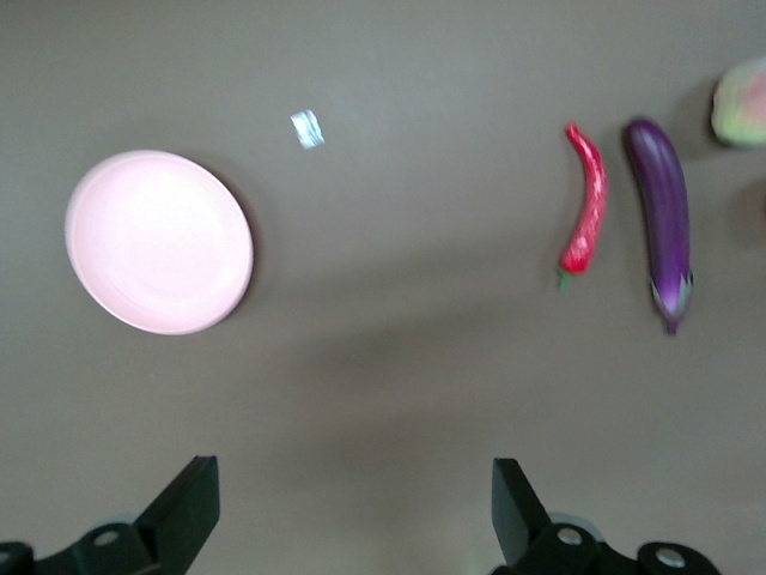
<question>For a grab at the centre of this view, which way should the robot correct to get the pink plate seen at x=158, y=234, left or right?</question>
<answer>Left</answer>
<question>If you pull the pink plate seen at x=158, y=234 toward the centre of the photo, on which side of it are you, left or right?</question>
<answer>Right</answer>
